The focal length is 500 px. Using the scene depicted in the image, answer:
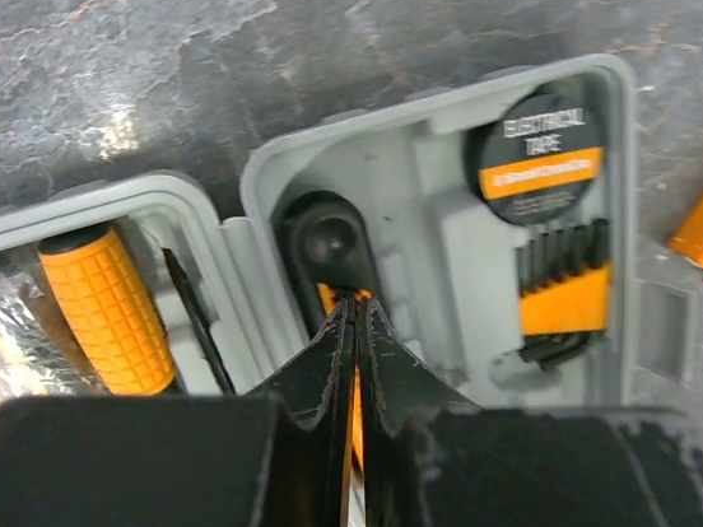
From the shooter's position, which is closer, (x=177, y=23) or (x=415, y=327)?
(x=177, y=23)

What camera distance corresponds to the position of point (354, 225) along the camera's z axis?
5.96 inches

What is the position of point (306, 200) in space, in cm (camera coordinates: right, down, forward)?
(-1.3, -1.9, 14.7)

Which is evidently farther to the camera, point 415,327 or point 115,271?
point 415,327

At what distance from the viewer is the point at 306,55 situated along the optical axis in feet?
0.479

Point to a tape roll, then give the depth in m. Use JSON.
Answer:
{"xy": [540, 147], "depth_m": 0.153}

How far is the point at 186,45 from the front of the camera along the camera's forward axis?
0.139 m

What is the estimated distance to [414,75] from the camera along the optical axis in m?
0.155

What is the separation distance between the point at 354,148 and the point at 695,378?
212 millimetres

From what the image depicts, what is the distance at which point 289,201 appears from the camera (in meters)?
0.150

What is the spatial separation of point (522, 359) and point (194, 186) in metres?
0.138

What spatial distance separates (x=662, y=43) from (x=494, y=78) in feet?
0.218

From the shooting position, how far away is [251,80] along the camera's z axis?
14.6 centimetres

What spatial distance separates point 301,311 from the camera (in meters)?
0.160

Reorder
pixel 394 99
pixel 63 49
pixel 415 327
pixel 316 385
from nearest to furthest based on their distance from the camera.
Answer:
pixel 316 385 → pixel 63 49 → pixel 394 99 → pixel 415 327

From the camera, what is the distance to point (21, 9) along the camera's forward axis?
0.128m

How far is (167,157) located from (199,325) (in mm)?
52

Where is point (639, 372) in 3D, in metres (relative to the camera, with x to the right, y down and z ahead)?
(0.136, 0.051, 0.232)
